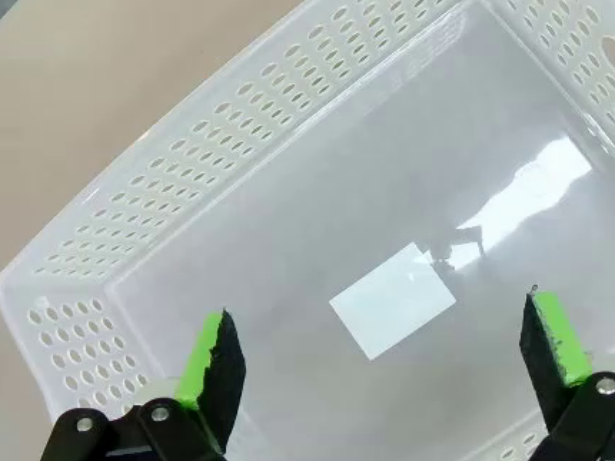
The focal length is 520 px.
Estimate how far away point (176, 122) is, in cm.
19.1
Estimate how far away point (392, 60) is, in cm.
25.7
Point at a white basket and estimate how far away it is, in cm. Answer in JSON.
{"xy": [472, 22], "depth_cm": 25.2}
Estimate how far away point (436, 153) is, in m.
0.247
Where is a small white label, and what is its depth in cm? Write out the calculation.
Position in the image: (402, 294)
Opposite edges: (349, 331), (436, 271)
Span in pixels = sqrt((436 - 349)**2 + (331 - 271)**2) = 106 px
Real span ~ 5.1 cm
Depth = focal length * real span / span in pixels = 520 * 5.1 / 106 = 25.0 cm
